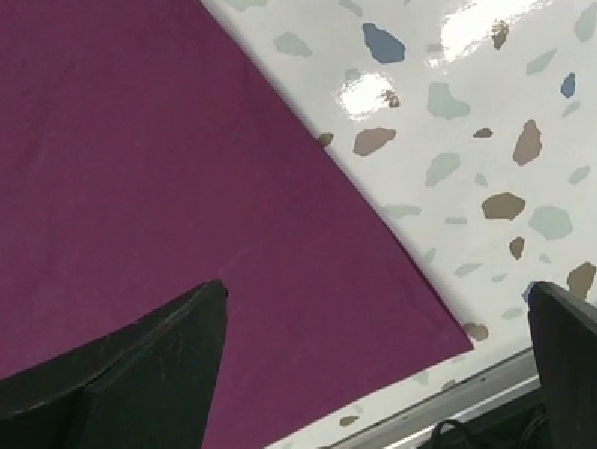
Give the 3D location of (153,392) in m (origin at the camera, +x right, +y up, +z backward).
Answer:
(-0.024, -0.029, -0.105)

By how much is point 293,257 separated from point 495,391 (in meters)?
0.153

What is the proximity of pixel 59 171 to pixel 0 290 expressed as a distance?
82mm

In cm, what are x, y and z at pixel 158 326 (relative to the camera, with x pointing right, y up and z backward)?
(-2.6, -1.9, -11.4)

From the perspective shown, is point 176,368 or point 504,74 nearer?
point 176,368

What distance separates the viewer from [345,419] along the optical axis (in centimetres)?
36.5

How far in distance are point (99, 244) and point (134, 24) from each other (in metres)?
0.112

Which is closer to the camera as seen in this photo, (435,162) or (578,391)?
(578,391)

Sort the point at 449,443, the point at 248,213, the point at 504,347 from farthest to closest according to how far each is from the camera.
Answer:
1. the point at 449,443
2. the point at 504,347
3. the point at 248,213

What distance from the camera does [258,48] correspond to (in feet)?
0.836

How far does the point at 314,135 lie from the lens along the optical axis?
27.2cm

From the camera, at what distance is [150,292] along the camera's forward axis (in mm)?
323

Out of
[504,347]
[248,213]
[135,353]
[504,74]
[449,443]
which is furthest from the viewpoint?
[449,443]

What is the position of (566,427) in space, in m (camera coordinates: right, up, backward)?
(0.054, -0.041, -0.113)

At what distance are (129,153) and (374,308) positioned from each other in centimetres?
14.5

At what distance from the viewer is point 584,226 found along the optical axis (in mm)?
283

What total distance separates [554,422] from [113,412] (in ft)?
0.293

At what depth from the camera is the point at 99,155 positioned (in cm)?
28.5

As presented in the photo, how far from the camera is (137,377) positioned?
0.099 metres

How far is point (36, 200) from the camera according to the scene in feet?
0.982

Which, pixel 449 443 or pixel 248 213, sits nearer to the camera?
pixel 248 213

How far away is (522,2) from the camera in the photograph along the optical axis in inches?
9.19

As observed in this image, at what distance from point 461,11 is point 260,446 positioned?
0.284 meters
